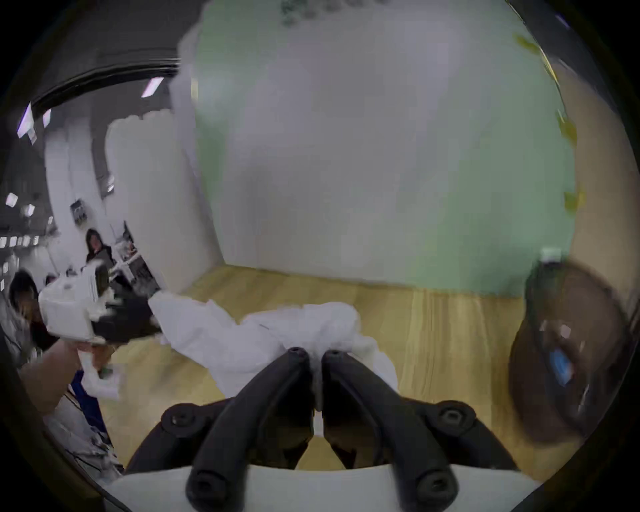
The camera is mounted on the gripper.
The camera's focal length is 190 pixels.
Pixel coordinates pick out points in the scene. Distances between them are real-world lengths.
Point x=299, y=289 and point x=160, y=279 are 519 mm apart.
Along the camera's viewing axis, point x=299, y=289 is 528 mm out.
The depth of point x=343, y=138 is 357 mm.
